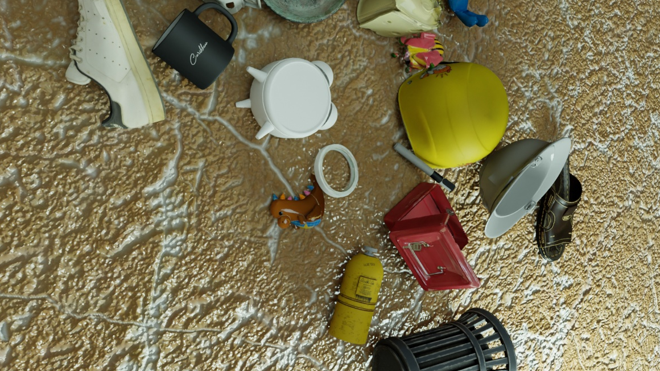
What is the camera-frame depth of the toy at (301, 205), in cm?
87.8
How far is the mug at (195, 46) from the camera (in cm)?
75.1
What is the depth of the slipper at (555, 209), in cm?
119.5
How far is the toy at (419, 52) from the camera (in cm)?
97.6
